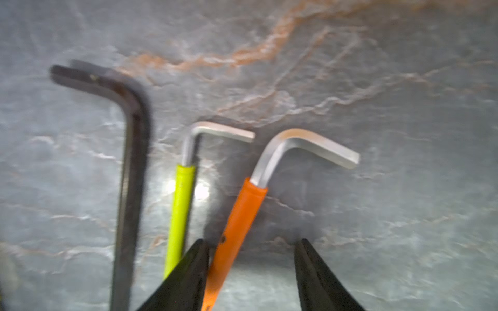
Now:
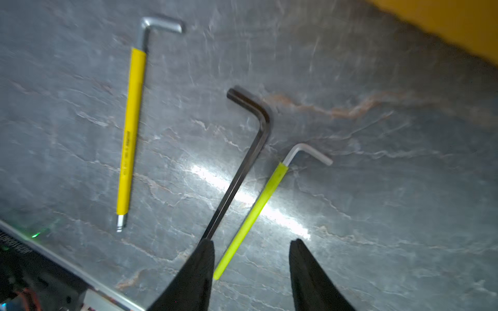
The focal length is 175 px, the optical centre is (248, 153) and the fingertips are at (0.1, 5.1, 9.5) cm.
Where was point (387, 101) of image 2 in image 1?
[314, 13]
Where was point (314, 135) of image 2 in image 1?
[220, 105]
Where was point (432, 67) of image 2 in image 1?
out of view
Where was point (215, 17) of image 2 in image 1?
out of view
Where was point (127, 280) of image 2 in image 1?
out of view
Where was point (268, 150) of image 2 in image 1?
[160, 150]
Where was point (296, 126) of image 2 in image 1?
[188, 99]
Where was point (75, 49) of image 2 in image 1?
out of view
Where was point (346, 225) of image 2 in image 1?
[309, 225]
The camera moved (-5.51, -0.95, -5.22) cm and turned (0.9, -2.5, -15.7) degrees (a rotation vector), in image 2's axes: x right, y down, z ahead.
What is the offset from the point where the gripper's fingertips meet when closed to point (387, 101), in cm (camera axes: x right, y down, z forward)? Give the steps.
Match in image 1: (314, 13)
Lens distortion: small
With the camera's turn undone = (314, 13) rotated by (-0.9, 2.5, 15.7) degrees = (358, 39)
Parallax in y = 39 - 101 = -62 px
Pixels from centre = 39 - 153 = -114 px
Depth = (focal length * move down - pixels from centre * move ahead) / parallax = (175 * (-0.95) - (-114) * (-5.22)) / (-62) = (-166.25 - 595.08) / (-62) = -761.33 / (-62) = 12.3 cm
Right of the camera: about 9.8 cm
Down from the camera: about -3.4 cm
Offset = (right, down, depth) - fingertips = (9.8, -3.4, 12.3) - (0.1, 5.1, 9.5) = (9.7, -8.5, 2.8) cm
Is that point where the fingertips would close? no
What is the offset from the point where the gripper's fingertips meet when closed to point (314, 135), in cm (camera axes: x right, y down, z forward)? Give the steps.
Match in image 1: (220, 105)
Lens distortion: small
With the camera's turn undone = (220, 105) rotated by (-0.9, 2.5, 15.7) degrees = (241, 103)
Parallax in x = 241 - 314 = -73 px
Pixels from centre = 241 - 248 = -7 px
Depth = (focal length * move right - pixels from centre * move ahead) / parallax = (175 * (-5.51) - (-7) * (-5.22)) / (-73) = (-964.25 - 36.54) / (-73) = -1000.79 / (-73) = 13.7 cm
Right of the camera = (x - centre x) * depth / focal length = (314 - 248) * 13.7 / 175 = 5.2 cm
Down from the camera = (y - centre y) * depth / focal length = (135 - 153) * 13.7 / 175 = -1.4 cm
Offset = (right, down, depth) - fingertips = (5.2, -1.4, 13.7) - (0.1, 5.1, 9.5) = (5.1, -6.5, 4.2) cm
Is that point where the fingertips would close? no
